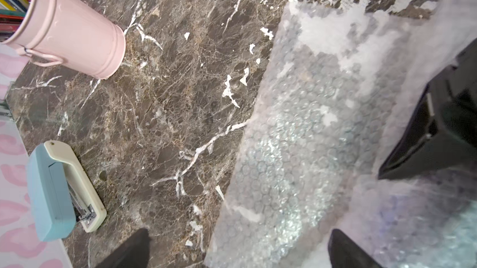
The in-plane displacement between the gripper axis and the bubble wrap @ 352,66 amounts to 11.9 cm right and 5.6 cm up.
The along-axis distance from the fingertips to the bubble wrap @ 352,66 works out to 14.2 cm.
